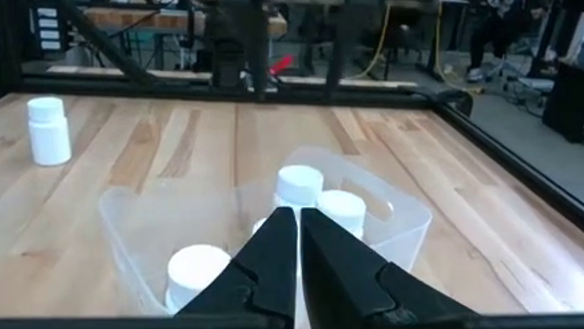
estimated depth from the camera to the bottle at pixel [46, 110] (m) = 0.478
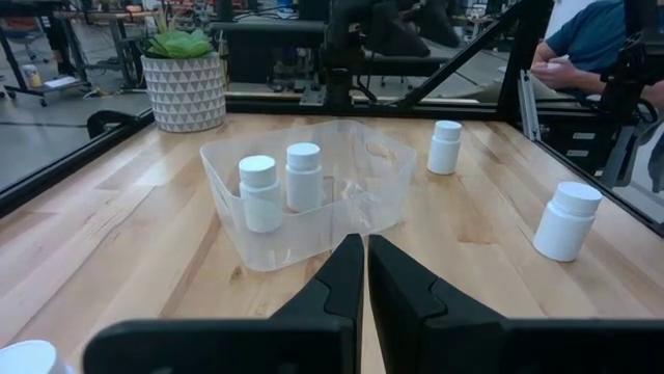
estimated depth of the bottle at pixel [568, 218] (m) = 0.313
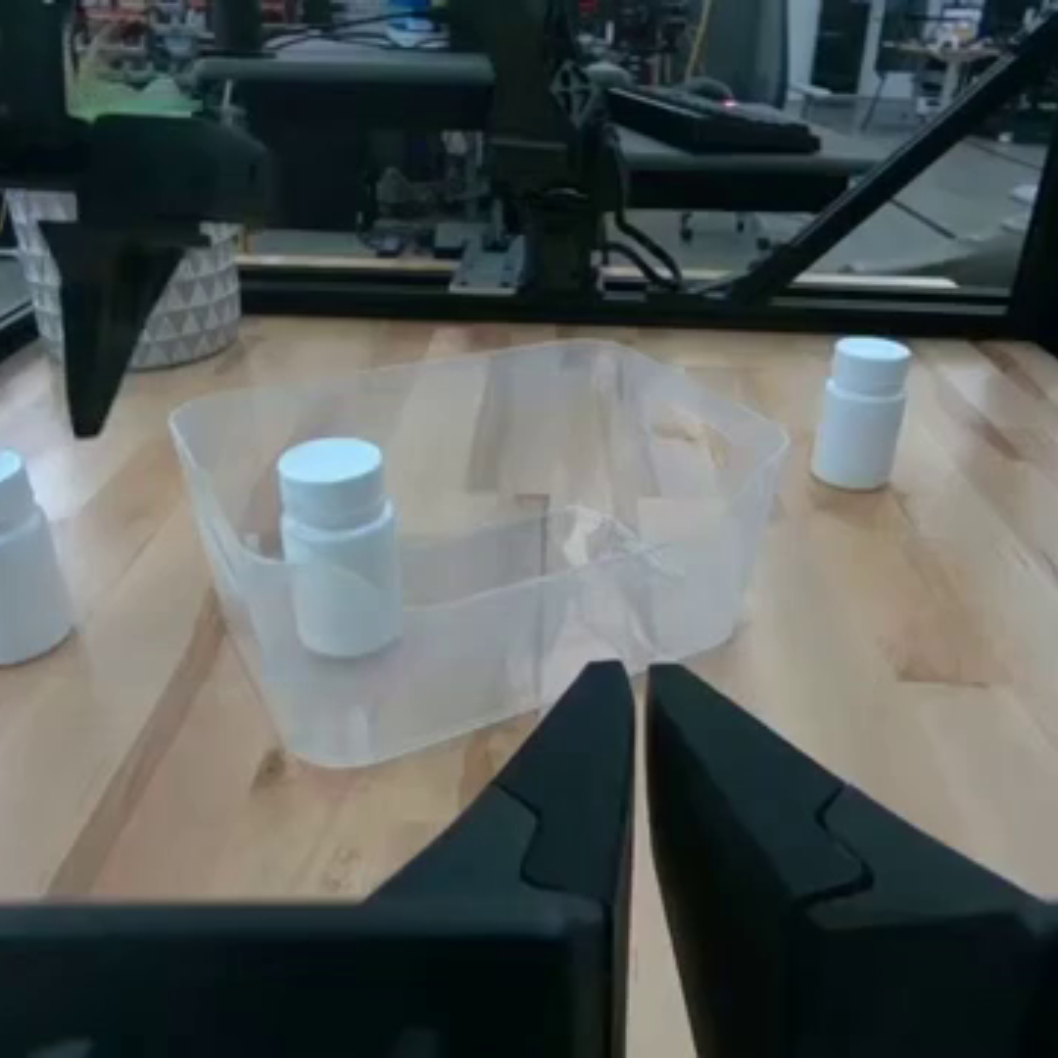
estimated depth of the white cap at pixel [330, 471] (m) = 0.316
